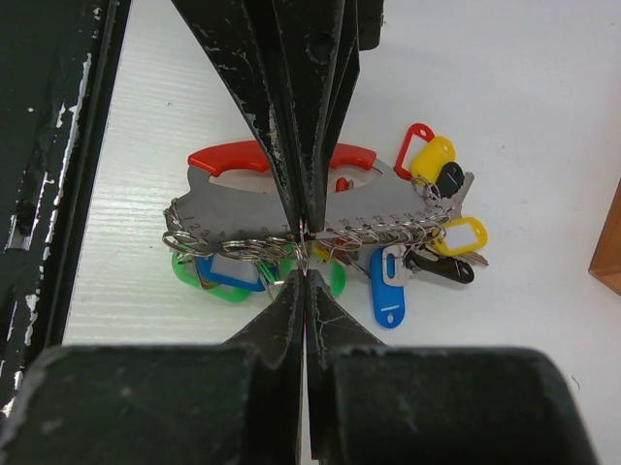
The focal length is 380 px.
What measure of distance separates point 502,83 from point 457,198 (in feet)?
0.355

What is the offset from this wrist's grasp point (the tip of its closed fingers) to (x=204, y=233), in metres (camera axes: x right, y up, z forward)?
(-0.042, 0.017, 0.006)

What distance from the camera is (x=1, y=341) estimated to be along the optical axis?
0.179 metres

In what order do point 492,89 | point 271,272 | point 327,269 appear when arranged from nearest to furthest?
point 271,272 → point 327,269 → point 492,89

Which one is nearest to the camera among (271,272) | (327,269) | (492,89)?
(271,272)

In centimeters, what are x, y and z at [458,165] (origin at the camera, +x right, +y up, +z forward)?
(9.9, 4.6, 25.2)

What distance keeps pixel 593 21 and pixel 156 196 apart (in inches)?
15.09

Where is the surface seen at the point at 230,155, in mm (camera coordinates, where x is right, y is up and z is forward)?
(-44, 44, 211)

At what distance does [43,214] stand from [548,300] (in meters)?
0.306

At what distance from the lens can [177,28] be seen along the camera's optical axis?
0.241m

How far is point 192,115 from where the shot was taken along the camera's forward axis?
9.00 inches

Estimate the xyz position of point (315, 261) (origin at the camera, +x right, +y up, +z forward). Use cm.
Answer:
(0.3, -1.5, 21.6)

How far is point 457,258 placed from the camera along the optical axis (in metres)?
0.233

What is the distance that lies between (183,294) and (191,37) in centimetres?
16.5

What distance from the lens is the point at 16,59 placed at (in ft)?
0.702

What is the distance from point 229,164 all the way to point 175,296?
0.077 meters

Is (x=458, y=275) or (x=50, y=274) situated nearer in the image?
(x=50, y=274)

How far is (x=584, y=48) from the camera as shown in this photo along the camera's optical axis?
1.027 feet

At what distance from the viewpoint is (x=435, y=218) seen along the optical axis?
0.202 m

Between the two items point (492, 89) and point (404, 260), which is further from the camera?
point (492, 89)

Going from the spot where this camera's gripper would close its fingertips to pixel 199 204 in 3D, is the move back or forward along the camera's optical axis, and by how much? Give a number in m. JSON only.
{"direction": "forward", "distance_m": 0.019}

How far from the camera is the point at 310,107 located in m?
0.121

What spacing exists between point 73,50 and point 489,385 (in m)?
0.275

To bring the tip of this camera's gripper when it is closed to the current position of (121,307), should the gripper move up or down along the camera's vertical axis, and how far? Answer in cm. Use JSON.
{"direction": "down", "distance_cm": 2.1}

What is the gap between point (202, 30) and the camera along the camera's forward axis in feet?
0.340

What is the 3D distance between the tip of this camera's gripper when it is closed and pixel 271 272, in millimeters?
43
